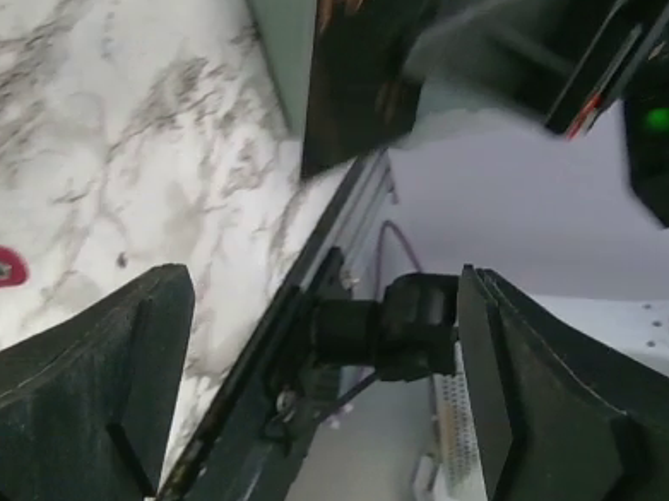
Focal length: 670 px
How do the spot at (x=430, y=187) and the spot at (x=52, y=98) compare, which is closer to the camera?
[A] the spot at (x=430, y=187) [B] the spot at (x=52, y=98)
B
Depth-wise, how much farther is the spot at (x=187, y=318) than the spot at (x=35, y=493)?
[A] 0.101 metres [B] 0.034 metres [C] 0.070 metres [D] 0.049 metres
C
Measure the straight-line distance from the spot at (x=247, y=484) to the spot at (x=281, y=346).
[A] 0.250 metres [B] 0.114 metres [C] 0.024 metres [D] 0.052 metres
B
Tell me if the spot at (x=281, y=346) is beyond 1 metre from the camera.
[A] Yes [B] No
B
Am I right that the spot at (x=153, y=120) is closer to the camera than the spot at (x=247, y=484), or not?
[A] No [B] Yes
B
